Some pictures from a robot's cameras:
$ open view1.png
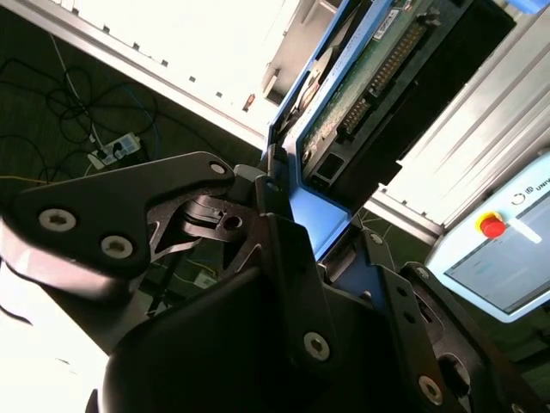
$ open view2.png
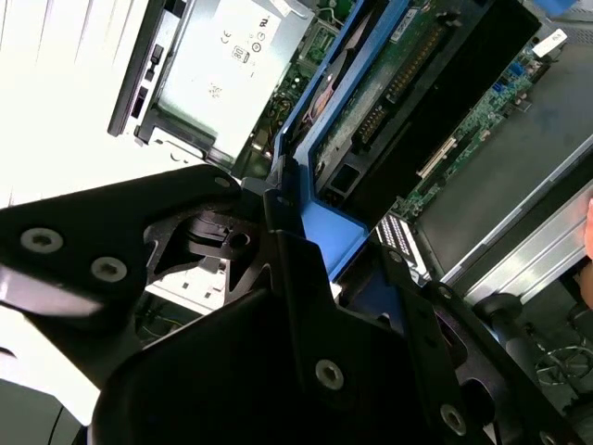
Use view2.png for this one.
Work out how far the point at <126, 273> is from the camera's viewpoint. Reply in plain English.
Roughly 6.9 cm from the viewpoint.
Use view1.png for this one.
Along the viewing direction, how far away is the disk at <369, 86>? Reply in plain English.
11.6 cm from the camera.
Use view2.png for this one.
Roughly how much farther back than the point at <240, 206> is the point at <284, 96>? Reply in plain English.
Looks like 31.1 cm.
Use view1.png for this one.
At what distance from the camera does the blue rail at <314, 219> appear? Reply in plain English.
The camera is 13.4 cm from the blue rail at <314, 219>.
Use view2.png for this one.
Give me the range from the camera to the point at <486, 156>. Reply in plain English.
Roughly 42.7 cm from the viewpoint.
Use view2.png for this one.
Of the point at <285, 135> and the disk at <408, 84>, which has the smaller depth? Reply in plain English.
The disk at <408, 84> is nearer the lens.
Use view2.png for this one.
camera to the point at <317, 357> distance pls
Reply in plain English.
I'd estimate 6.8 cm.
